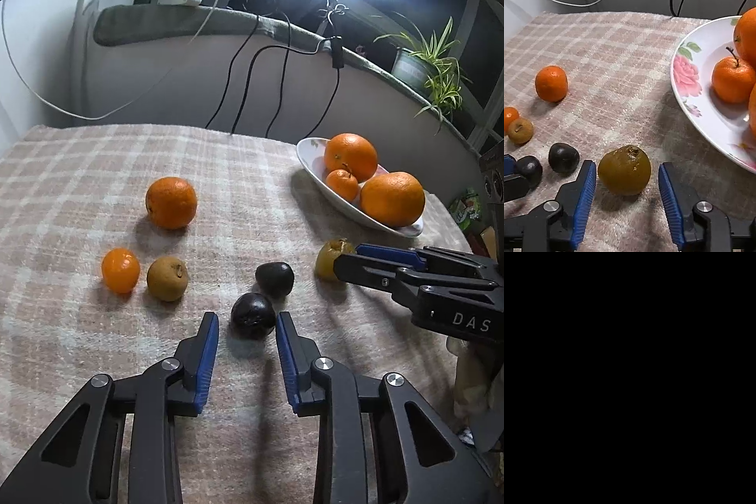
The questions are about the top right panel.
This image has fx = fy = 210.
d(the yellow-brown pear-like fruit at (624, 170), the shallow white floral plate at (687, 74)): 88 millimeters.
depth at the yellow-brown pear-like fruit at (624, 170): 122 millimeters.
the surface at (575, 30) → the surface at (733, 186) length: 308 millimeters.
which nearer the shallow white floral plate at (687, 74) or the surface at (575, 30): The shallow white floral plate at (687, 74).
